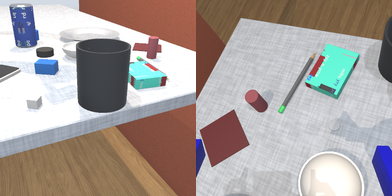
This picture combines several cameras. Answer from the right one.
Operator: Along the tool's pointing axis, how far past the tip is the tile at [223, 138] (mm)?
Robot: 243
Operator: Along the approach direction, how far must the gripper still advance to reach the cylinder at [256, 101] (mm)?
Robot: 250
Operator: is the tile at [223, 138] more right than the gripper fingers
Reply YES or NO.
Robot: NO.
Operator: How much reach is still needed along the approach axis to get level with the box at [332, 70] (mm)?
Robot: 300
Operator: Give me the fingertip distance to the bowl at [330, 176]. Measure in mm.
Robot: 281
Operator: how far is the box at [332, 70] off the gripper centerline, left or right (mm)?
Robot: right by 80
